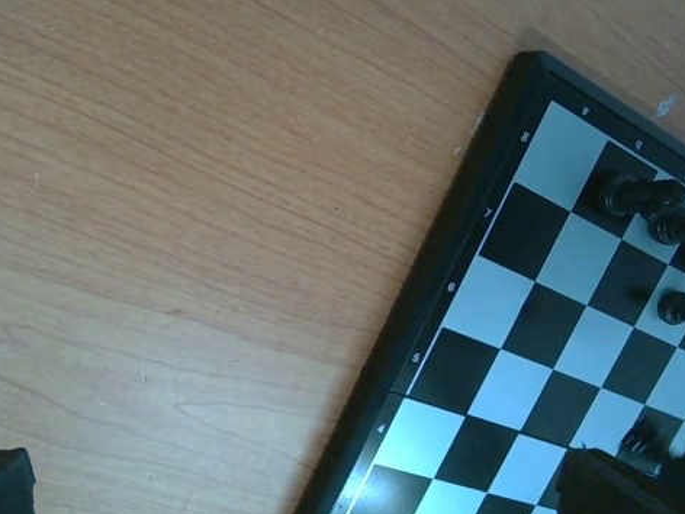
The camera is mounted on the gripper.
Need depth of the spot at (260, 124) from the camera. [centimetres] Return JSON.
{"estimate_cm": 20.3}
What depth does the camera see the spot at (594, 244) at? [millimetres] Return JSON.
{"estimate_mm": 249}
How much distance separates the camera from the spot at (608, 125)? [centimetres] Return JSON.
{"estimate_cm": 23.6}
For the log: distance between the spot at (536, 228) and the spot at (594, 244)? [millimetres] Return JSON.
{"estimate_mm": 31}
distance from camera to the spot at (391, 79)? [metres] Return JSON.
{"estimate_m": 0.217}
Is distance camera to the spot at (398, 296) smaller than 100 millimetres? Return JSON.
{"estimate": false}
